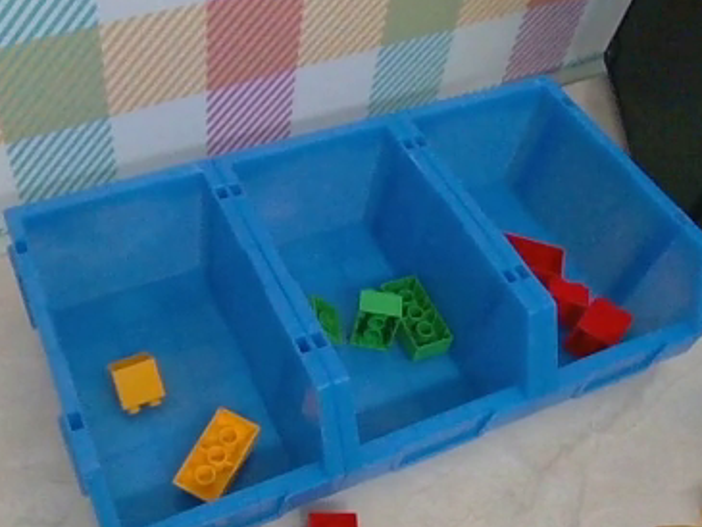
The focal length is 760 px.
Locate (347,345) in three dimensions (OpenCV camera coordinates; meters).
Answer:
(-0.004, 0.065, 0.600)

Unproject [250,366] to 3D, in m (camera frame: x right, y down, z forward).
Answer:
(-0.075, 0.076, 0.554)

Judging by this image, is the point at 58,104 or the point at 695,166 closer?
the point at 58,104

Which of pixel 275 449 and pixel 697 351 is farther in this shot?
pixel 697 351

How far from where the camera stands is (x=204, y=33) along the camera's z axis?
60.3cm

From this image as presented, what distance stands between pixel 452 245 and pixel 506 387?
0.353 ft

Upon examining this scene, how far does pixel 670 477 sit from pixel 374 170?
32.0 centimetres

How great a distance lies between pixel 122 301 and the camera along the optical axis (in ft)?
1.930

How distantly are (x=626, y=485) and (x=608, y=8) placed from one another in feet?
1.782

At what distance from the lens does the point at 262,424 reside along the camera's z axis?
1.782 ft

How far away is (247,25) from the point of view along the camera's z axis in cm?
62.2

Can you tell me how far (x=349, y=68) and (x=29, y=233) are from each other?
0.350 metres

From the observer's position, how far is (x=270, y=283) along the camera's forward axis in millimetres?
487

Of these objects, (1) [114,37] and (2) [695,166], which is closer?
(1) [114,37]

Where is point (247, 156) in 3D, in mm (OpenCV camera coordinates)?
(-78, -79, 559)

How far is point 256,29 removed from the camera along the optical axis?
62.9 cm

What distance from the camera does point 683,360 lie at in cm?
64.7

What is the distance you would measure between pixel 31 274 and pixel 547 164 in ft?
1.452

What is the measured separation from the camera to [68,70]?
558 millimetres

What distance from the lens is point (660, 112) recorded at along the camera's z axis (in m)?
0.729

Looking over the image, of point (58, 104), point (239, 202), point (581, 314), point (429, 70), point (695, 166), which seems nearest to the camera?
point (239, 202)

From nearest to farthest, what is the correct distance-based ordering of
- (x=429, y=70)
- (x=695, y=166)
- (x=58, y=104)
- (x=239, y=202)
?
(x=239, y=202)
(x=58, y=104)
(x=695, y=166)
(x=429, y=70)

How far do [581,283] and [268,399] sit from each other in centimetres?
29.9
